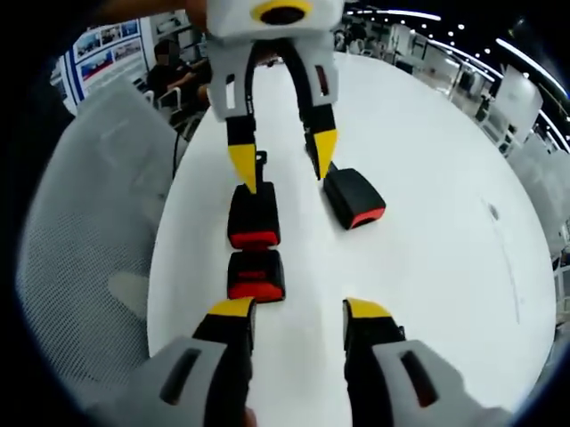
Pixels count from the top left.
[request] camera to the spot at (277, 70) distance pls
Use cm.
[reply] It's roughly 56.9 cm from the lens.
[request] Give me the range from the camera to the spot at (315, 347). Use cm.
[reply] It's roughly 14.1 cm from the lens.
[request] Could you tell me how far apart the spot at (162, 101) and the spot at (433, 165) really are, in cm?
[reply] It's about 191.9 cm.
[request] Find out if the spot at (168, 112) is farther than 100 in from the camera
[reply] No.
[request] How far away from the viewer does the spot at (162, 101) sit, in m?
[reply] 1.154 m or so.
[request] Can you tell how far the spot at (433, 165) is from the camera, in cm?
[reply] Around 27.8 cm.
